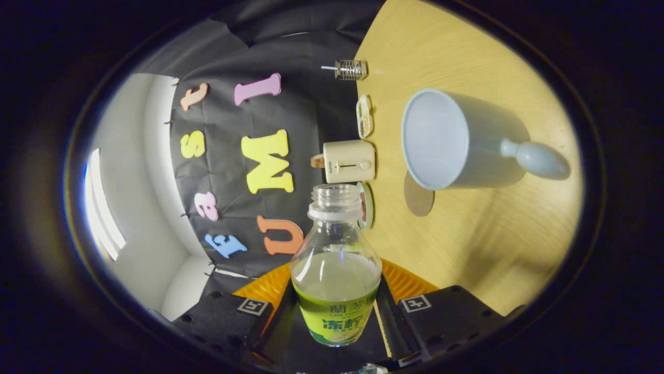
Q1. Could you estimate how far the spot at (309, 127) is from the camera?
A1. 705 mm

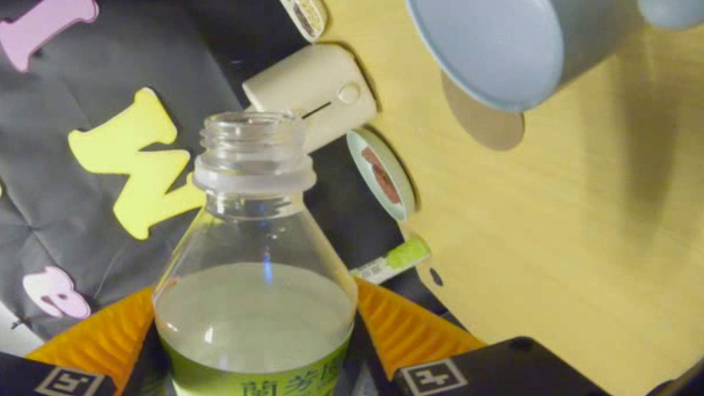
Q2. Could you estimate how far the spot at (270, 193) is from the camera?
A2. 99 mm

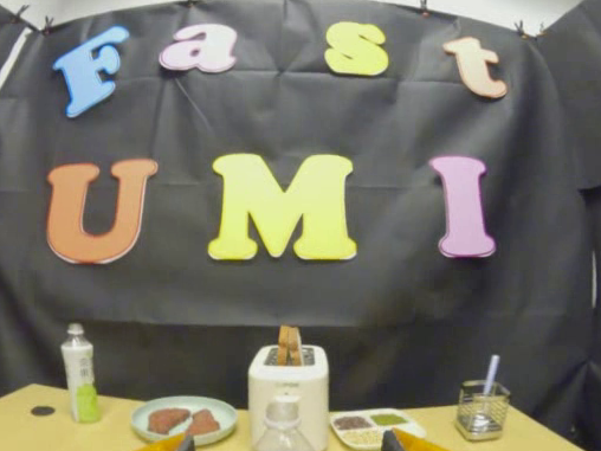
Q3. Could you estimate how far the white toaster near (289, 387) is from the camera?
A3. 481 mm

